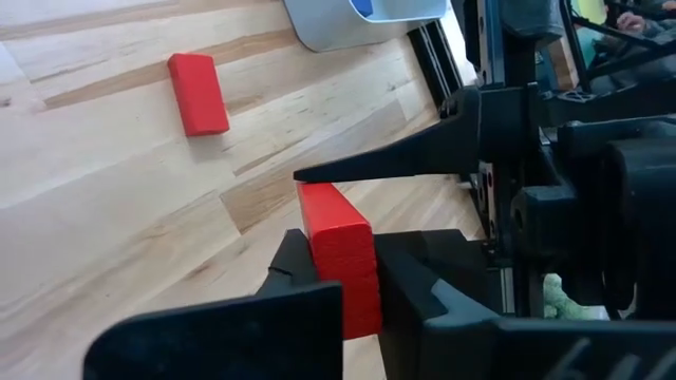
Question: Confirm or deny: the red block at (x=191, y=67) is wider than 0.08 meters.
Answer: nope

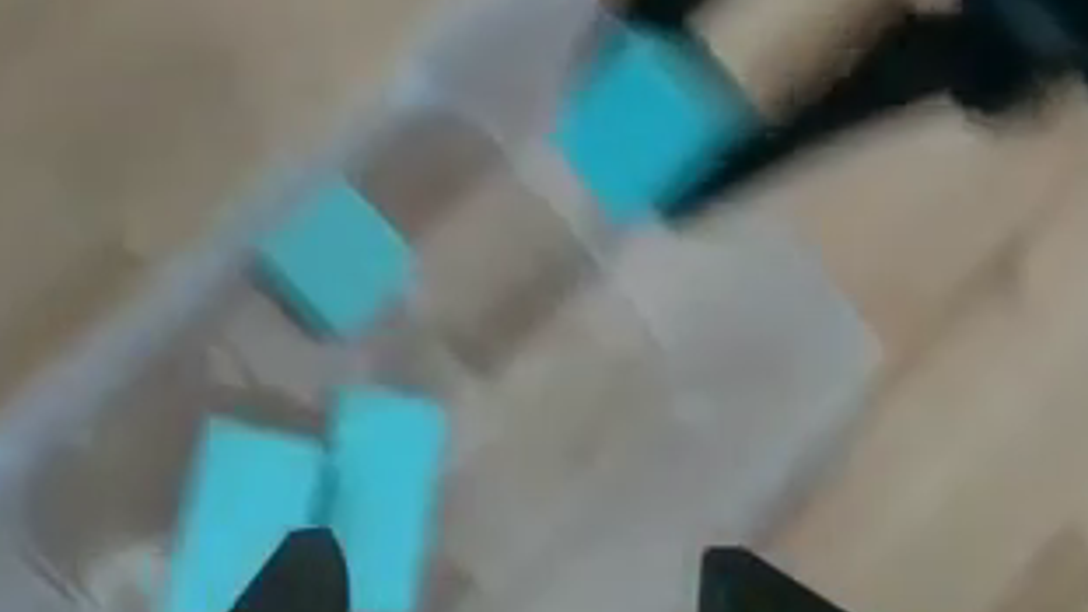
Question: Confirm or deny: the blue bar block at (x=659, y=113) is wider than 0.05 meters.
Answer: nope

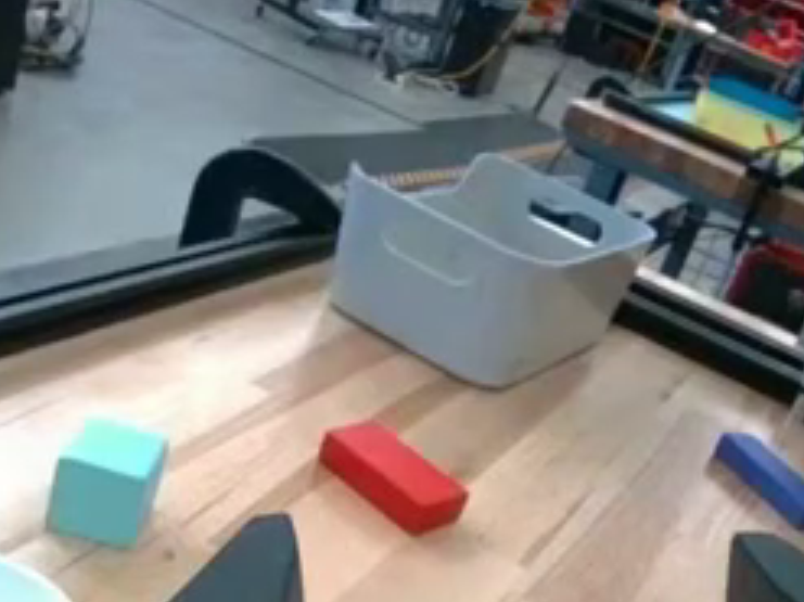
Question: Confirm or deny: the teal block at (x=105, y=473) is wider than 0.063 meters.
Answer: nope

